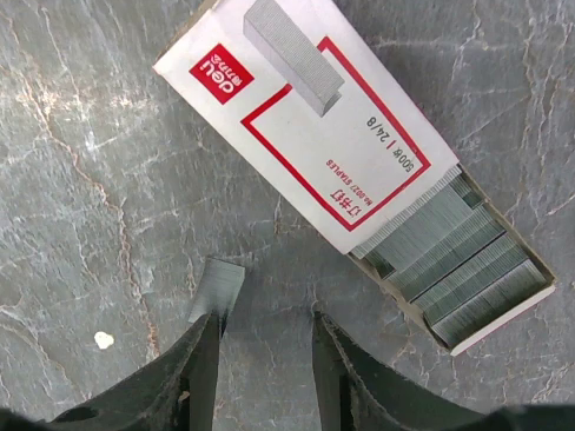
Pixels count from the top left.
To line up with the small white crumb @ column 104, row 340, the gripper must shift left.
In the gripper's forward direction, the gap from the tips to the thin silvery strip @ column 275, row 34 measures 0.5 in.
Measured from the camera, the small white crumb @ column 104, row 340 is 6.1 in away.
